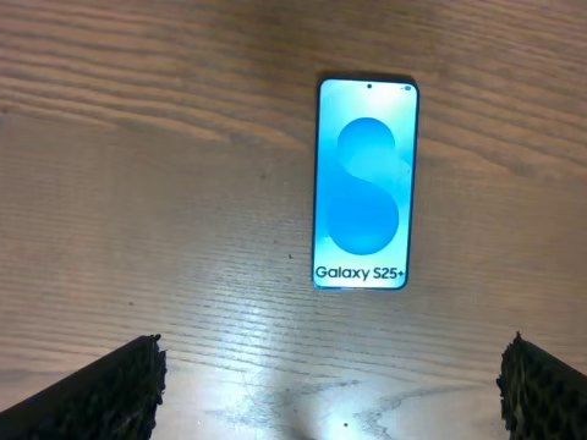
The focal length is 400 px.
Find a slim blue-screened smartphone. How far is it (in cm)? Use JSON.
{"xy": [369, 105], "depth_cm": 29.2}
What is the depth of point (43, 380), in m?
0.303
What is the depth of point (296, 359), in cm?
32.0
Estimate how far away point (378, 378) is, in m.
0.329
